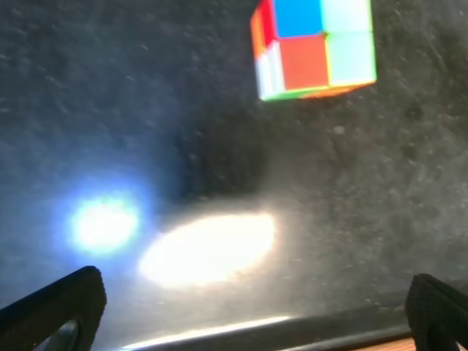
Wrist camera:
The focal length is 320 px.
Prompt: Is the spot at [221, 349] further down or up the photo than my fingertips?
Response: In the photo, the spot at [221, 349] appears further down.

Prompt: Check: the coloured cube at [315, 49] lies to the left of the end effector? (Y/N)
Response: N

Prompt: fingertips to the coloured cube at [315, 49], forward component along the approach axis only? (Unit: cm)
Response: Still 9 centimetres.

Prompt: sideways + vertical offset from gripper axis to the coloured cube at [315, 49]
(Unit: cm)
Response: The gripper should go 3 centimetres to the right and 6 centimetres up.

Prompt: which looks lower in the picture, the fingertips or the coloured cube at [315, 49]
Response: The fingertips are lower in the picture.

